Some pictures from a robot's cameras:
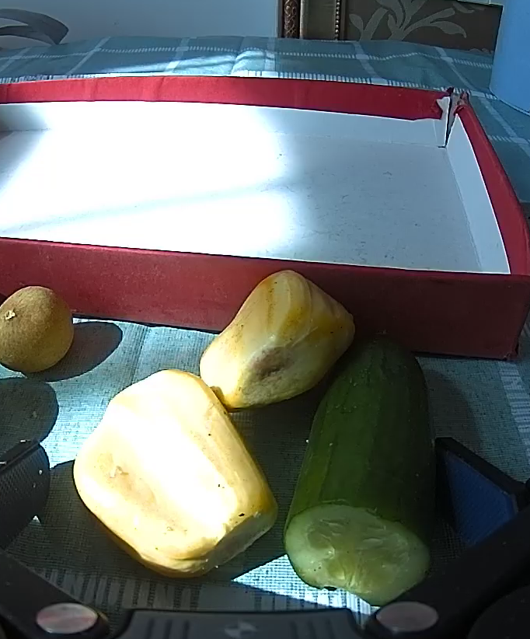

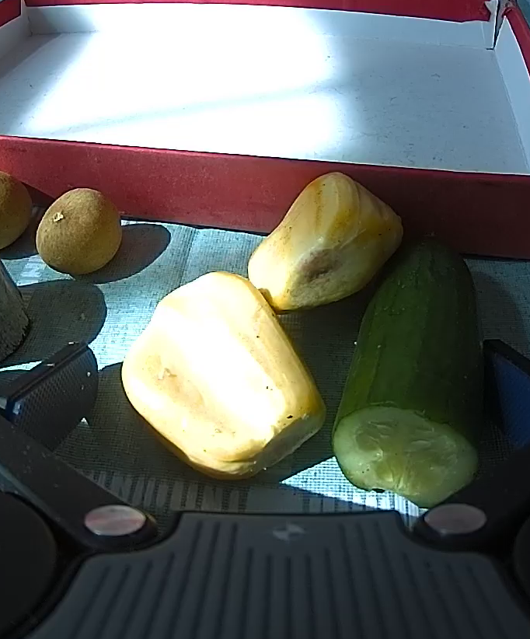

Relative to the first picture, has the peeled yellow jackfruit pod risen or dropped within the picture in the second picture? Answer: risen
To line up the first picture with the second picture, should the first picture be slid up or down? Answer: up
